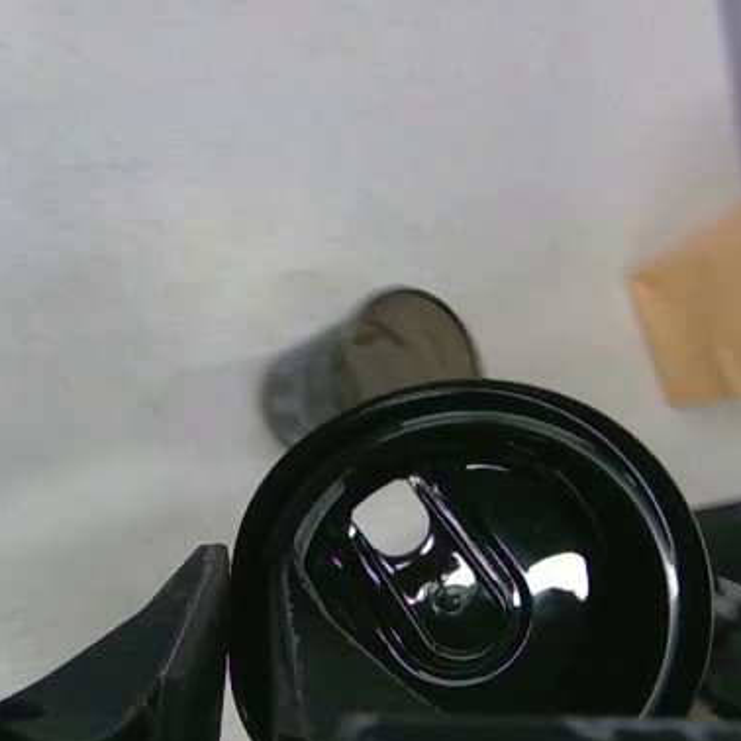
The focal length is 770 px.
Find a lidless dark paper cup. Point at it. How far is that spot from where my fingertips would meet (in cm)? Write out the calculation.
Where the fingertips would meet: at (248, 568), depth ≈ 14.9 cm
Lidless dark paper cup: at (375, 363), depth ≈ 37.0 cm
Ahead = object depth − fingertip depth = 37.0 − 14.9 = 22.1 cm
Right of the fingertips ≈ 5.3 cm
Down from the fingertips ≈ -7.3 cm
Total distance = √(ahead² + right² + down²) = √(22.1² + 5.3² + (-7.3)²) = 23.9 cm
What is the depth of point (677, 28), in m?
0.620
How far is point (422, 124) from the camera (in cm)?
48.1
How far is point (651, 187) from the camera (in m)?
0.599
